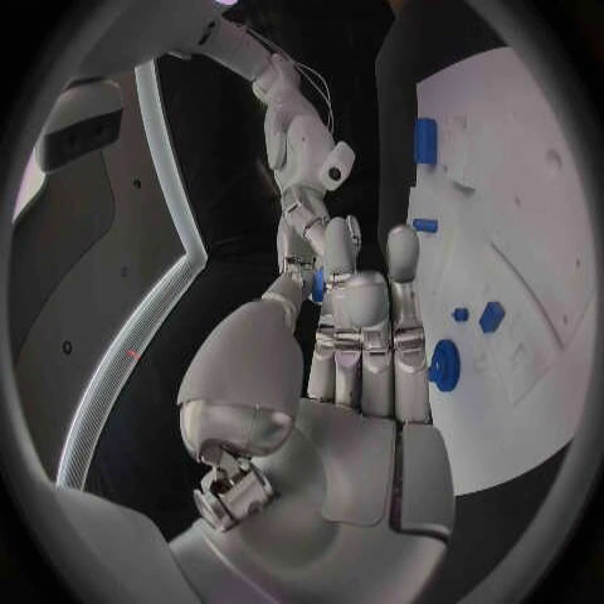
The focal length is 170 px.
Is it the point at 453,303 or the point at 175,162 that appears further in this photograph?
the point at 175,162

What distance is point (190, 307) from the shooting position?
1349mm

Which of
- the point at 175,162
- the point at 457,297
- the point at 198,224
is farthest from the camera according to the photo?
the point at 198,224

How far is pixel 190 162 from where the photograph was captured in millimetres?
1168

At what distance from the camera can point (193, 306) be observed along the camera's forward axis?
134.6cm

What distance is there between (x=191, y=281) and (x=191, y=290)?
5.91 inches

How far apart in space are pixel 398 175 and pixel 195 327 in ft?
4.657

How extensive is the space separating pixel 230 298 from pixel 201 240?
894 millimetres

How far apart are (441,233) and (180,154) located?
192.6 centimetres

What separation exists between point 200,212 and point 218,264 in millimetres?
493

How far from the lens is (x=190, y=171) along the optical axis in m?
1.222

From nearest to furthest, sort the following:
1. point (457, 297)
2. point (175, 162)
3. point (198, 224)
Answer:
point (457, 297)
point (175, 162)
point (198, 224)

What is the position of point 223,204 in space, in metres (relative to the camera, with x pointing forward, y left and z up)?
(1.361, 0.737, 0.706)

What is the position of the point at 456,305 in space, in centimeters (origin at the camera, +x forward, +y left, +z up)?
(17.1, -19.8, -0.4)

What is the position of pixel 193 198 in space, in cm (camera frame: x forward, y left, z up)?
(140.3, 113.0, 84.0)

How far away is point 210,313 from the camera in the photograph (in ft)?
4.004

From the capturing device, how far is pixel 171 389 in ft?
2.806

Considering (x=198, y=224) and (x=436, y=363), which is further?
(x=198, y=224)

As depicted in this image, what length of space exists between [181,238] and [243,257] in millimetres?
714

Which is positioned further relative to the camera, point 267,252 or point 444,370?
point 267,252

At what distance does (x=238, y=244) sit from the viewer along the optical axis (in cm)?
160.3

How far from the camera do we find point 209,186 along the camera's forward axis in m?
1.278

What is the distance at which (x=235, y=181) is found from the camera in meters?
1.204
